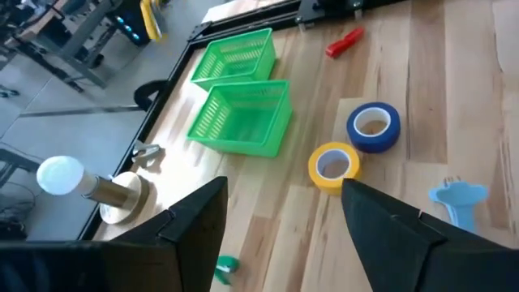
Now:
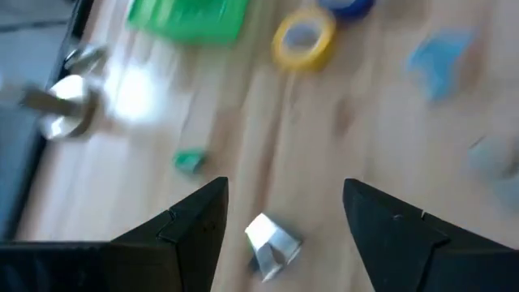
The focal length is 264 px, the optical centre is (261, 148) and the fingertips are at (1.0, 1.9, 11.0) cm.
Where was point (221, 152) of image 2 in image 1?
[253, 261]
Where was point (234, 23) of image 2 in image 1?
[275, 148]
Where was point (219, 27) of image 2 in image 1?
[261, 149]
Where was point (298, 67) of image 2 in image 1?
[329, 190]
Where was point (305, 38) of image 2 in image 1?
[335, 166]
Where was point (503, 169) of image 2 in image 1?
out of view
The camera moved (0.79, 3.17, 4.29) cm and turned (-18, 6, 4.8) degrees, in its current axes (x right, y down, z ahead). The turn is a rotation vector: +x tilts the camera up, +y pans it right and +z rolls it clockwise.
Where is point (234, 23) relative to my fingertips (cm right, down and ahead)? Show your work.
In image 1: (275, 148)
Lens distortion: small
With the camera's turn undone = (275, 148) rotated by (18, -6, -4.8) degrees = (243, 62)
Shift in y = 62 - 23 = 39 px
Pixels from centre = 62 - 148 = -86 px
Depth = (focal length × move down - pixels from centre × move ahead) / shift = (264 × 3.17 - (-86) × 4.29) / 39 = (836.88 - (-368.94)) / 39 = 1205.82 / 39 = 30.9 cm
Right of the camera = (x - centre x) × depth / focal length = (234 - 261) × 30.9 / 264 = -3.2 cm
Down from the camera = (y - centre y) × depth / focal length = (23 - 148) × 30.9 / 264 = -14.6 cm
From the fingertips = (right, down, depth) - fingertips = (-3.2, -14.6, 30.9) - (1.0, 1.9, 11.0) = (-4.2, -16.5, 19.9) cm
Between the fingers? no
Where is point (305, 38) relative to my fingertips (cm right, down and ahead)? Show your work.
In image 1: (335, 166)
Lens distortion: small
With the camera's turn undone = (335, 166) rotated by (18, -6, -4.8) degrees = (305, 77)
Shift in y = 77 - 38 = 39 px
Pixels from centre = 77 - 148 = -71 px
Depth = (focal length × move down - pixels from centre × move ahead) / shift = (264 × 3.17 - (-71) × 4.29) / 39 = (836.88 - (-304.59)) / 39 = 1141.47 / 39 = 29.3 cm
Right of the camera = (x - centre x) × depth / focal length = (305 - 261) × 29.3 / 264 = 4.9 cm
Down from the camera = (y - centre y) × depth / focal length = (38 - 148) × 29.3 / 264 = -12.2 cm
From the fingertips = (right, down, depth) - fingertips = (4.9, -12.2, 29.3) - (1.0, 1.9, 11.0) = (3.9, -14.1, 18.3) cm
Between the fingers? no
